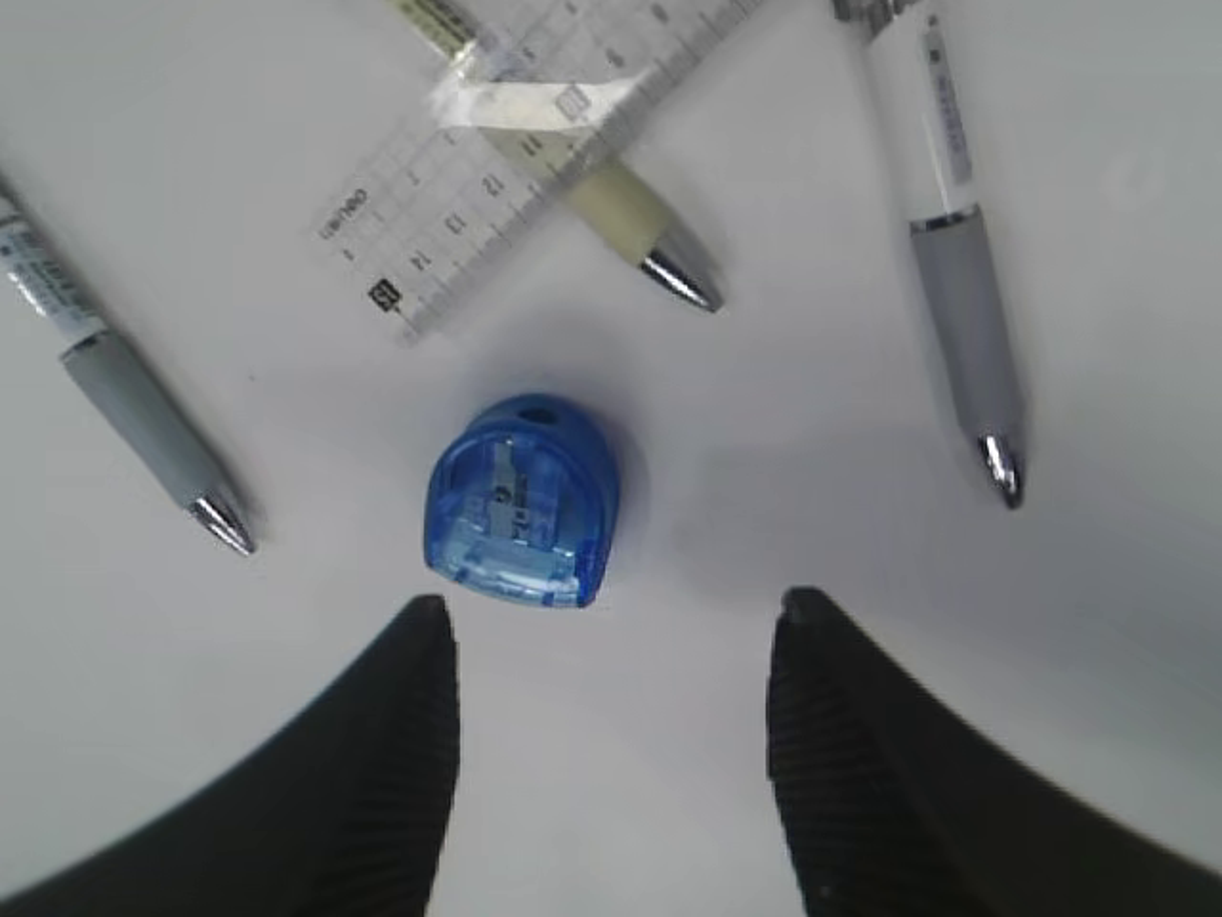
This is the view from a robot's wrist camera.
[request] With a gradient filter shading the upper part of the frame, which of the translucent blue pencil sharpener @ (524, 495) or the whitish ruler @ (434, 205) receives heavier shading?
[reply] the whitish ruler
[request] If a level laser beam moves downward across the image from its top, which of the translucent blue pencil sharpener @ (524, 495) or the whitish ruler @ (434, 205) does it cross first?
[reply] the whitish ruler
